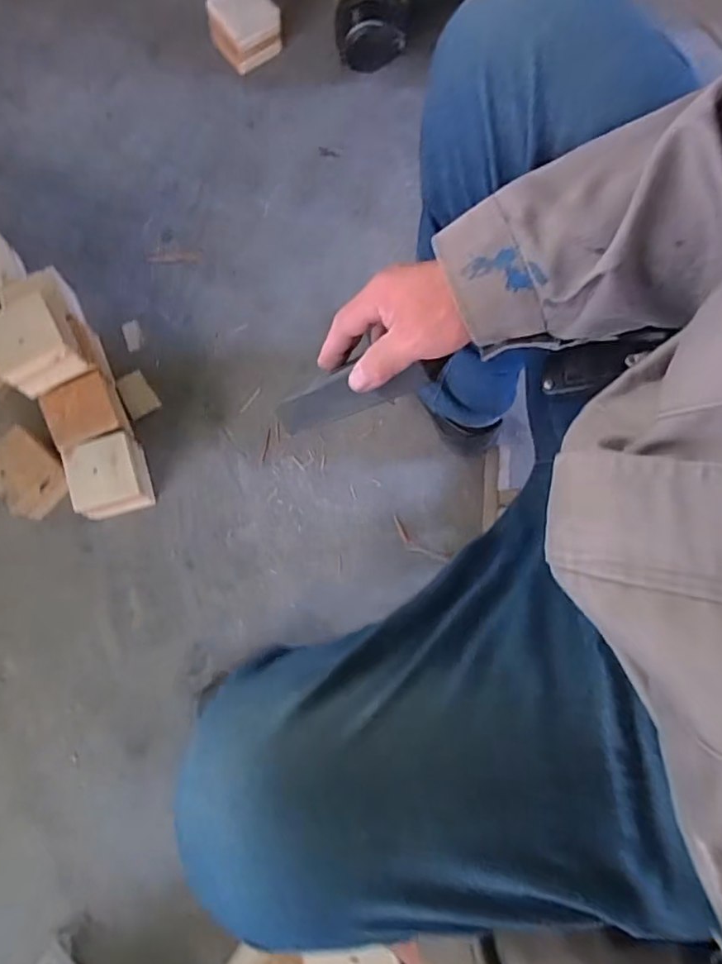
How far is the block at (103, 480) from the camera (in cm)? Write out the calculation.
Endpoints: (67, 489), (148, 468)
Real size ≈ 11.9 cm
Apparent size = √((148 − 67)² + (489 − 468)²) = 84 px
Focal length ≈ 560 px
Distance from the camera = focal length × real size ÷ apparent size = 560 × 11.9 ÷ 84 = 79.3 cm
